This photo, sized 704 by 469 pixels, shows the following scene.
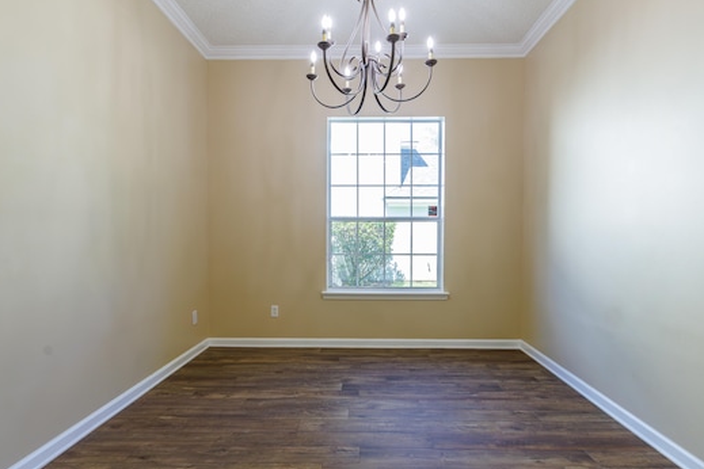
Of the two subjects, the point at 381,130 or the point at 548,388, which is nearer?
the point at 548,388

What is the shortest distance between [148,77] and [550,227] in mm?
3376

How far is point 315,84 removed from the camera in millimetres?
3659

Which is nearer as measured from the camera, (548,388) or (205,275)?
(548,388)

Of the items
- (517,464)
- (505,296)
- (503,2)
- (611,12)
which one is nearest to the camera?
(517,464)

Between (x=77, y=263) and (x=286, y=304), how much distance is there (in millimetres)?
1893

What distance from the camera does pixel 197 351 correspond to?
349 centimetres

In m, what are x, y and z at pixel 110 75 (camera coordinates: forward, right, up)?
(2.38, -1.50, 0.99)

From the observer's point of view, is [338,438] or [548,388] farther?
[548,388]

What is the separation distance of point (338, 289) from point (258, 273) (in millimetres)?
824

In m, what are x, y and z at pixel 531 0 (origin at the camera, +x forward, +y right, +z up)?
(2.81, 1.42, 1.84)

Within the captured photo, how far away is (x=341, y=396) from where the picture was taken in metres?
2.52

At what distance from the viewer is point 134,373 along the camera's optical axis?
258 centimetres

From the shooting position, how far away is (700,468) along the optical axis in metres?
1.57

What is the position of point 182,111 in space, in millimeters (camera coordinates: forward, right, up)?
(3275, -1468, 1067)

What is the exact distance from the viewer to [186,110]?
132 inches

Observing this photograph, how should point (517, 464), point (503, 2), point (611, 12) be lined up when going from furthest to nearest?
1. point (503, 2)
2. point (611, 12)
3. point (517, 464)

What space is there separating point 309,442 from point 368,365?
121 cm

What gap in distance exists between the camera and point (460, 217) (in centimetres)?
358

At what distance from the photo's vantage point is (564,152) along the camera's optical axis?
2769 mm

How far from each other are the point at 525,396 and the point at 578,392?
0.41m

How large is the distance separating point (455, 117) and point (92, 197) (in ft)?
9.97

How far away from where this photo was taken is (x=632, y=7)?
2.06 meters
